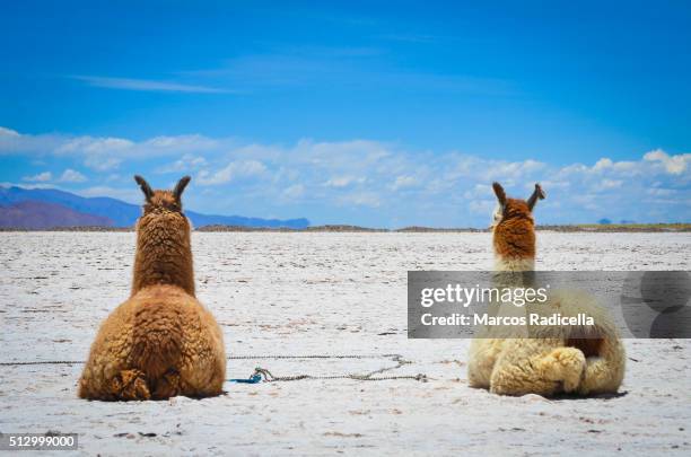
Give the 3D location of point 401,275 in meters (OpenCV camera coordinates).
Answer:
(1.52, 1.29, 19.69)

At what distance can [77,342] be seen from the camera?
10188 millimetres

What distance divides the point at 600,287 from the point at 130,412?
13.4 meters

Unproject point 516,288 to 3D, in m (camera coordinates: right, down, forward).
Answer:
(1.55, 0.54, 6.58)

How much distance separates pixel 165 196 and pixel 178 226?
318 mm

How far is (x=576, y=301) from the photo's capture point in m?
6.41

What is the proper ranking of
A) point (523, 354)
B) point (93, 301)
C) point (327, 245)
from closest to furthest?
point (523, 354) < point (93, 301) < point (327, 245)

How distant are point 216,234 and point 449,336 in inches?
1392

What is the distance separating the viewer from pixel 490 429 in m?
5.57

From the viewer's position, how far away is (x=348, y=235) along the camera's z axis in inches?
1833

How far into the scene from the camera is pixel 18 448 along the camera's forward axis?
5145 millimetres

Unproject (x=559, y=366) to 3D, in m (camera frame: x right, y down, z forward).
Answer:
(1.83, 1.18, 6.21)

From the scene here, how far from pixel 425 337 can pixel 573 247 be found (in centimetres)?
2280

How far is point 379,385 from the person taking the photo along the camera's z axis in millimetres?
7457

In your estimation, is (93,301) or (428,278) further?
(428,278)

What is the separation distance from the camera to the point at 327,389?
23.7ft

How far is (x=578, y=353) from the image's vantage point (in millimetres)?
6180

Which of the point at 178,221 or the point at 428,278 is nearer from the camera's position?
the point at 178,221

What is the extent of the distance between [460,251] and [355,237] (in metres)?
14.0

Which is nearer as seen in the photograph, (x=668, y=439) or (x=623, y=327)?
(x=668, y=439)

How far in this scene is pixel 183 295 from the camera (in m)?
6.70

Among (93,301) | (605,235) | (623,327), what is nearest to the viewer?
(623,327)

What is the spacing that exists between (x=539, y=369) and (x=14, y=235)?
36862mm
